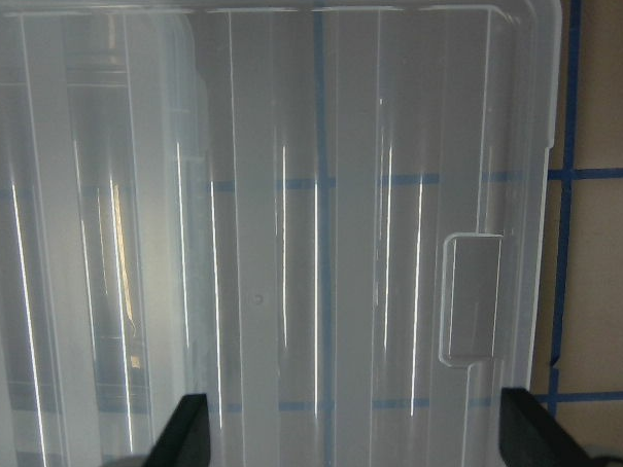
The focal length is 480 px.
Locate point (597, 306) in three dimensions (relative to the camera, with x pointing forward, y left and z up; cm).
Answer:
(49.3, -29.7, -7.5)

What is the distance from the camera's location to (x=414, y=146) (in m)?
0.460

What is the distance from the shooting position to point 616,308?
0.493 m

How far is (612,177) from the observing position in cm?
46.6

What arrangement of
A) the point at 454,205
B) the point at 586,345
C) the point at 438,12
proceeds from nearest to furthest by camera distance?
the point at 438,12, the point at 454,205, the point at 586,345

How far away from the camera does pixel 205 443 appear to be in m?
0.143

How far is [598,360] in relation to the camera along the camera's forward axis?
506mm

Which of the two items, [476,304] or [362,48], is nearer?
[362,48]

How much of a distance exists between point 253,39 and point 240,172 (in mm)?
123

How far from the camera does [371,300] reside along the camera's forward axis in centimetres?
49.2

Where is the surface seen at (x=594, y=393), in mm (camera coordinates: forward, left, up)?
(513, -306, -173)

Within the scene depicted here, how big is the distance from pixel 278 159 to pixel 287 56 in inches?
3.79

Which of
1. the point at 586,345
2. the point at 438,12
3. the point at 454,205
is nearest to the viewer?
the point at 438,12

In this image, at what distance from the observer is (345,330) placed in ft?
1.638

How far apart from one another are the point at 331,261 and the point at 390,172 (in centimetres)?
10.7

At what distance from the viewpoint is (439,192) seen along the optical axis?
0.469 metres

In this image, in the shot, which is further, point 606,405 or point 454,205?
point 606,405

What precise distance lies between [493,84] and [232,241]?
0.293m

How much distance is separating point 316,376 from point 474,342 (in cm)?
17.0

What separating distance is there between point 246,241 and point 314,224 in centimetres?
7.0

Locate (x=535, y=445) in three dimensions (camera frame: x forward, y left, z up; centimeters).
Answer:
(12.1, -5.7, -5.4)

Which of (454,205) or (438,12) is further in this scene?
(454,205)

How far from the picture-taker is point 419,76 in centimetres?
44.6
